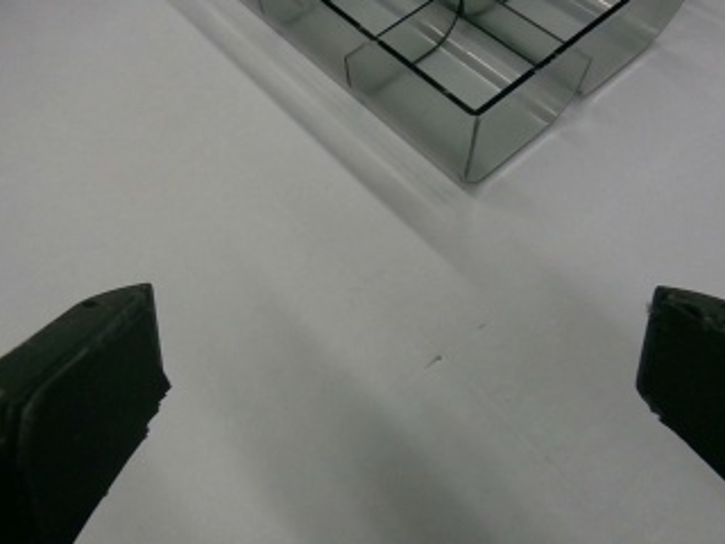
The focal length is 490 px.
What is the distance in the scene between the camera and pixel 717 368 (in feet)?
0.245

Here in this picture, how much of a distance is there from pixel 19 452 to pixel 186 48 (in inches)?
8.50

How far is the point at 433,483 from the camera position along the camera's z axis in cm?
14.3

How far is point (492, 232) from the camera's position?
17.5cm

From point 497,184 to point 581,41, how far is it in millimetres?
53

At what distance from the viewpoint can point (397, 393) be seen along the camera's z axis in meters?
0.155

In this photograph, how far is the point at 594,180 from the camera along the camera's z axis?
18.1 cm

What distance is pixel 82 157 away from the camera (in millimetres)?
203

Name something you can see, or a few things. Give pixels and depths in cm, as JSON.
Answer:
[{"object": "box", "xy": [467, 78], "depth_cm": 20.0}]

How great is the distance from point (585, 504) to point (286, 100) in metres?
0.181

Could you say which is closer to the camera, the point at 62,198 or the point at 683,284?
the point at 683,284

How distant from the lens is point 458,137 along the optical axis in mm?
156

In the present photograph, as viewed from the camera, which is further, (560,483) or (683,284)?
(683,284)

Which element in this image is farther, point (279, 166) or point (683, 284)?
point (279, 166)

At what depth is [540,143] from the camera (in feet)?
0.620

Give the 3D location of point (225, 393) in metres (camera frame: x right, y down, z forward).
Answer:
(-0.044, 0.039, 0.158)

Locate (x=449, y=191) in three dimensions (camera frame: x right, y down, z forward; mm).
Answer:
(32, -30, 184)

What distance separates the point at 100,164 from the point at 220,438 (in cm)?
12.5
